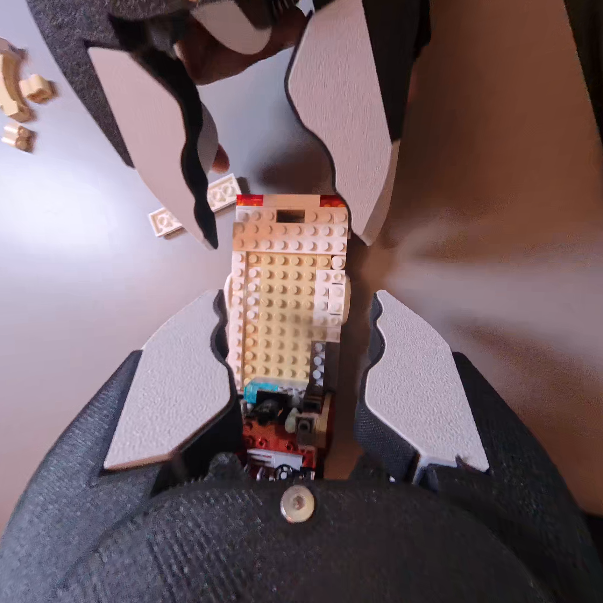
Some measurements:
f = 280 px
Question: Depth to the brick-built vehicle at (x=287, y=302), please. Report lengths in cm. A rough figure will do. Leave out the unit.
Answer: 16

Question: Which one is less deep in the scene, the point at (x=14, y=248) or the point at (x=415, y=145)?
Answer: point at (x=415, y=145)

Question: I'd like to know the distance between the point at (x=13, y=382) and the point at (x=415, y=145). Report lengths in cm. A rough figure will do. Leave out the unit.
Answer: 33

Question: Give me the range from the camera to the grey table at (x=72, y=284). Report lengths in cm. A rough figure will do. Leave out the unit.
Answer: 20

